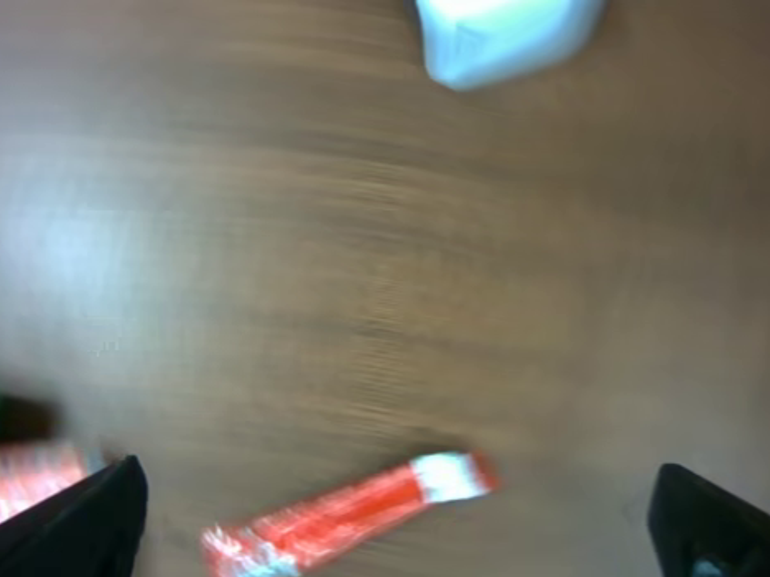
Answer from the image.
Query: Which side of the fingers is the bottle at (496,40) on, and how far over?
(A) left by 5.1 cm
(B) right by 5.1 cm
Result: B
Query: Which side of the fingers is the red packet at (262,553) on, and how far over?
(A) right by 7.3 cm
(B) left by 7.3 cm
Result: B
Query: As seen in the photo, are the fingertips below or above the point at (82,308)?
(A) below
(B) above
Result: A
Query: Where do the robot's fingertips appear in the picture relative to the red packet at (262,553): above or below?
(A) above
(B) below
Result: A
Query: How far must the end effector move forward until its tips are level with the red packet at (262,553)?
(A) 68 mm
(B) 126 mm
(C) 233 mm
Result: B
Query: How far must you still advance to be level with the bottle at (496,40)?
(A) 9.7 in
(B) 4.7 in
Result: A
